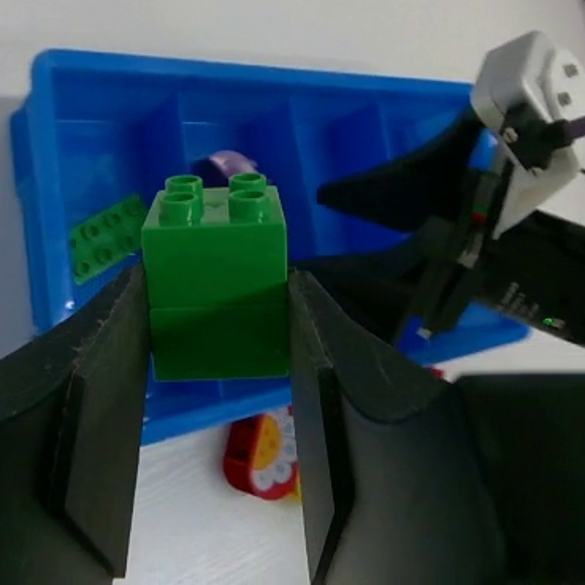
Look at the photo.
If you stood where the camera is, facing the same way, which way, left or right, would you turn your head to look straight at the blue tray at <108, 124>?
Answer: Left.
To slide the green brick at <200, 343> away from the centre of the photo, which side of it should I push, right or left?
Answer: Right.
